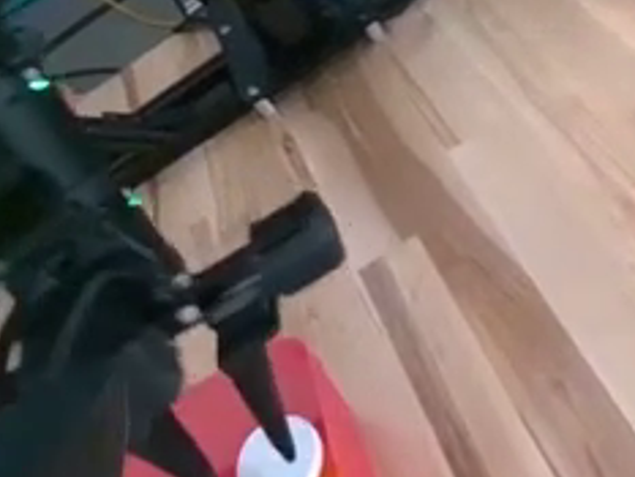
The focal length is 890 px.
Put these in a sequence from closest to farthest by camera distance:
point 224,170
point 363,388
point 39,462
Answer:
point 39,462 < point 363,388 < point 224,170

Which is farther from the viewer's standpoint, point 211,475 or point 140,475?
point 140,475

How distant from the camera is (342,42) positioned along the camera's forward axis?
715mm

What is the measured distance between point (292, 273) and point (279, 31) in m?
0.390

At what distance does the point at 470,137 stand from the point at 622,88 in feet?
0.330

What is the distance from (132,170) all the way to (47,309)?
44.0 cm

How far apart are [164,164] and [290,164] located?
135 millimetres

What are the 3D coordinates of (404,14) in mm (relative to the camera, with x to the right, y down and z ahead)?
(70, -179, 707)

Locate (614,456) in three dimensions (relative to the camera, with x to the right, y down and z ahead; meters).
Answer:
(0.140, 0.103, 0.417)

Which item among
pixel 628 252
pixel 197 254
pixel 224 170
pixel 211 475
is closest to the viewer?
pixel 211 475

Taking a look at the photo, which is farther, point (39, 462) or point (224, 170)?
point (224, 170)

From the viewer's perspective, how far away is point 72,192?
32.4cm

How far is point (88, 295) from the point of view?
12.36 inches

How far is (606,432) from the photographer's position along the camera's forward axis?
0.426 meters

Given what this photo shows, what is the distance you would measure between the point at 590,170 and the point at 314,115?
0.238m

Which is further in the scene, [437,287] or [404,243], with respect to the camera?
[404,243]

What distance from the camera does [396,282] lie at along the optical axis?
548 mm

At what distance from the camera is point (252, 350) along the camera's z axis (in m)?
0.365

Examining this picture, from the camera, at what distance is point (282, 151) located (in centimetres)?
68.2

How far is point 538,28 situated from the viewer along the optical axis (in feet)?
2.028

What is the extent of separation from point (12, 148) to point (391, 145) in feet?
1.174

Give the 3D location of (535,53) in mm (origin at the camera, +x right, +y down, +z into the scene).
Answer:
(149, -127, 605)

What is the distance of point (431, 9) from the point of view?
0.693 meters
